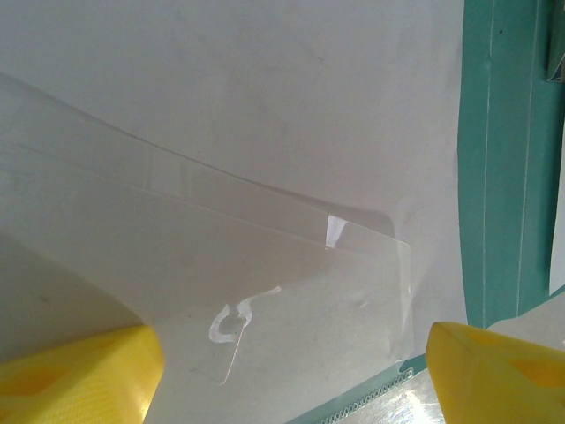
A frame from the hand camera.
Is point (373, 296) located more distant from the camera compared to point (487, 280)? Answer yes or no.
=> No
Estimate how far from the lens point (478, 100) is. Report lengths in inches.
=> 4.7 inches
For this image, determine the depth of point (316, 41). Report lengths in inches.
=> 3.5 inches
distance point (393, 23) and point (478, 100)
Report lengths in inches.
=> 1.8 inches
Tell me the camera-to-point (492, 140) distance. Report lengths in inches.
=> 5.1 inches
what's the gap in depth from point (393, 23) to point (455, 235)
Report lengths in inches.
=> 1.3 inches
